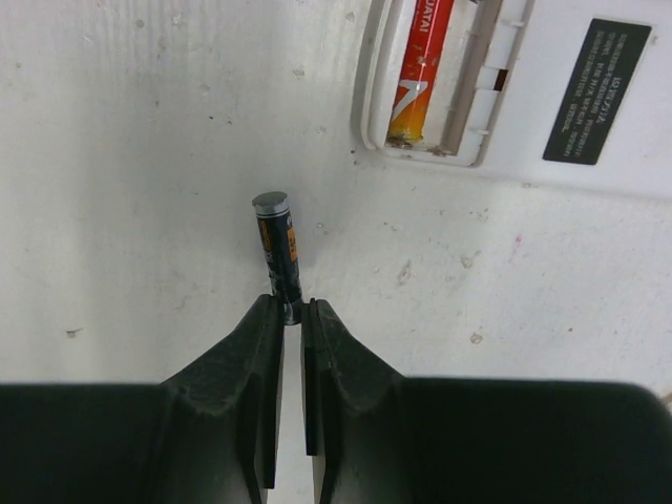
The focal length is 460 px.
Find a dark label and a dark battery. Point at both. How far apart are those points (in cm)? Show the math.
Dark label: pixel (614, 41), depth ≈ 11.7 cm
Dark battery: pixel (272, 202), depth ≈ 12.8 cm
Gap in the image plane ≈ 9.8 cm
Depth gap = 12.8 - 11.7 = 1.1 cm
Distance = √(gap in the image plane² + depth gap²) = √(9.8² + 1.1²) = 9.9 cm
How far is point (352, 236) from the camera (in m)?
0.159
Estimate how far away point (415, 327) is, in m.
0.178
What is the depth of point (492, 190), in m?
0.153
